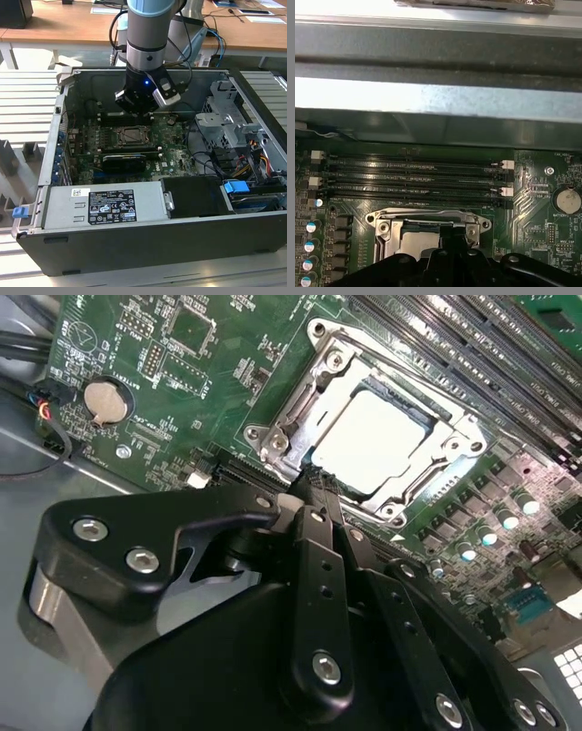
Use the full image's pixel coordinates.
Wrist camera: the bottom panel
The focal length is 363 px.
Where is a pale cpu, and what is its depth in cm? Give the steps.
Pixel: (368, 440)
Edge pixels: (343, 482), (396, 408)
Span in pixels = √((396 − 343)² + (482 − 408)²) = 91 px
True span ≈ 4.3 cm
Distance from the camera = focal length × true span / span in pixels = 363 × 4.3 / 91 = 17.2 cm
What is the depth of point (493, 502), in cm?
19.2
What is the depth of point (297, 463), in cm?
17.8
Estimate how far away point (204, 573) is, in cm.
10.3
